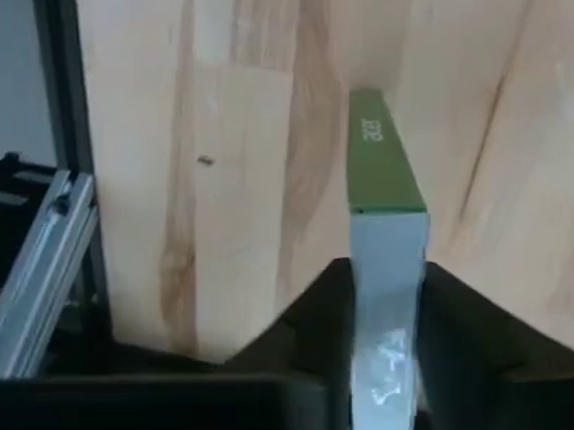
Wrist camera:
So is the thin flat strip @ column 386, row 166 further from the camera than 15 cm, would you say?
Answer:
Nope
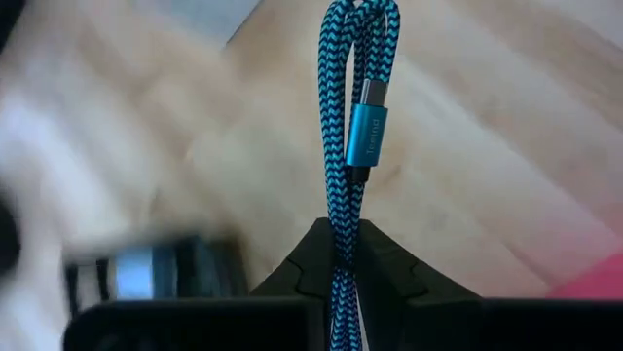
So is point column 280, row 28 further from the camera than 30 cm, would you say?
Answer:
Nope
